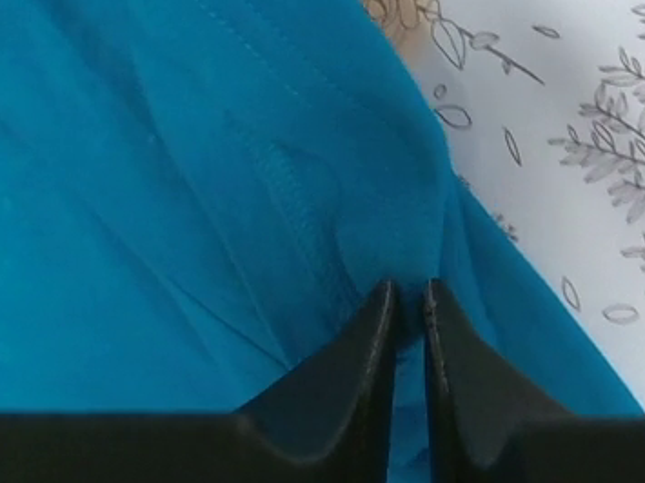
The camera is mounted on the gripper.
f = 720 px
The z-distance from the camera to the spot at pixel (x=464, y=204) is 160 mm.
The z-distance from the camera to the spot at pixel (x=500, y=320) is 161 mm.
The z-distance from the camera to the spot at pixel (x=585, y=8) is 148 mm.
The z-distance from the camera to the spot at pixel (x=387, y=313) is 132 mm.
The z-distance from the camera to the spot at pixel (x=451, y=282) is 156 mm.
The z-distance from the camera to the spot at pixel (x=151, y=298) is 183 mm.
